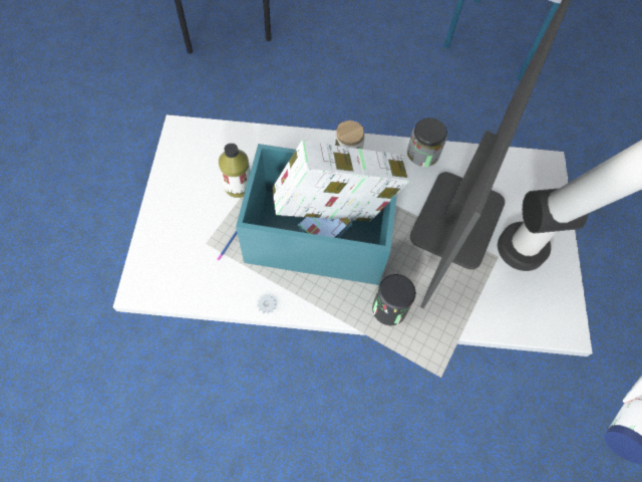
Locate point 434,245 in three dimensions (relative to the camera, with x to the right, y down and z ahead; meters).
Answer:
(0.256, 0.010, 1.212)

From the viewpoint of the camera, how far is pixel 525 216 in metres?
1.09

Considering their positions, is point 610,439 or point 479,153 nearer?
point 610,439

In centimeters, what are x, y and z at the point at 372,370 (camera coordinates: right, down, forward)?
(18.3, 45.6, 190.8)

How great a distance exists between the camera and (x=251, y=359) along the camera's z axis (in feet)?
6.26

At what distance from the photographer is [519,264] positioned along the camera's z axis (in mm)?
1179

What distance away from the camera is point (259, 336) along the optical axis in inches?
76.69

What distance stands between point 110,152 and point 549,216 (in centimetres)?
185.9

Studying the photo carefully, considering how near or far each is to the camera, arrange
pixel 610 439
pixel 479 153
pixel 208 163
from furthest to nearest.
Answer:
pixel 208 163 → pixel 479 153 → pixel 610 439

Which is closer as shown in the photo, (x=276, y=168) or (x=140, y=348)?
(x=276, y=168)

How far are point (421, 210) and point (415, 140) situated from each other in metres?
0.17

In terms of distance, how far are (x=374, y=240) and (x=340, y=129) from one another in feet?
0.89

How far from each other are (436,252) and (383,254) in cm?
21.6

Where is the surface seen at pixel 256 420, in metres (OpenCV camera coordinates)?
(-0.218, 0.604, 1.818)

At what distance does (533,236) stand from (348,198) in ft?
1.30

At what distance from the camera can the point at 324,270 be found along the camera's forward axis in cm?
115.2

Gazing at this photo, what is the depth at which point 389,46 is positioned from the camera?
261.7 centimetres

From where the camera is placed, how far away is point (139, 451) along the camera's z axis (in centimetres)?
176.2

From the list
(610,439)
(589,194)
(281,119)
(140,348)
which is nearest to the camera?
(610,439)

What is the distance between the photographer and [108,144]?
230.4 centimetres

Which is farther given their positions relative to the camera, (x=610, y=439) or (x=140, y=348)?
(x=140, y=348)

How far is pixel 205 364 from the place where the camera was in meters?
1.90

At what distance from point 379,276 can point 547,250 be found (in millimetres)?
384
